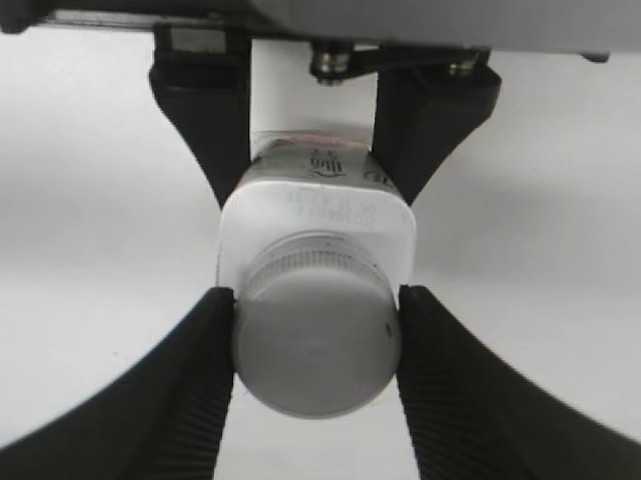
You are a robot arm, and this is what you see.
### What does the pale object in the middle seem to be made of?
It seems to be made of smooth white plastic.

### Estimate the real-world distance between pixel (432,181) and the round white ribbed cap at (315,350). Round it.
0.14 metres

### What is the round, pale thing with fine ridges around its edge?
A bottle cap

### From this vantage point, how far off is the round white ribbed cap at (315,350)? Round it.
0.11 metres

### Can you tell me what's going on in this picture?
A small white bottle with a round lid sits on a pale surface between the dark fingers of a gripper.

